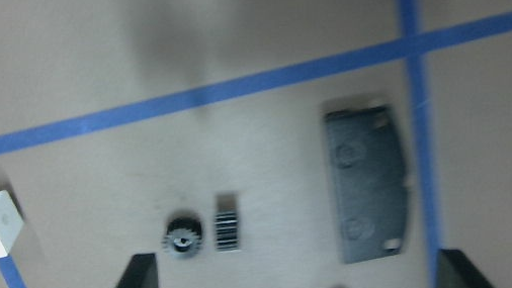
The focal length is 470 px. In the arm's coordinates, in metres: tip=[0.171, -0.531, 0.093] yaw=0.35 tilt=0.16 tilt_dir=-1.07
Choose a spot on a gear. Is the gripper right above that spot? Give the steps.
Gear: pixel (184, 236)
Where the gripper would land: (277, 155)
Offset right in the image ≈ -0.052 m
Offset up in the image ≈ -0.043 m
Image right, in the arm's axes = (cos(yaw), sin(yaw)) = (cos(0.35), sin(0.35)) = (0.939, 0.343)
Image up, in the arm's axes = (-sin(yaw), cos(yaw)) = (-0.343, 0.939)
Move = offset right · image right + offset up · image up = -0.052 · (0.939, 0.343) + (-0.043) · (-0.343, 0.939) = (-0.034, -0.058) m
Target = tip + move = (0.171, -0.531) + (-0.034, -0.058) = (0.137, -0.589) m
Length of the move = √((-0.034)² + (-0.058)²) = 0.067 m
Lined up (within 0.02 m)? 0.067 ≥ 0.02, so no
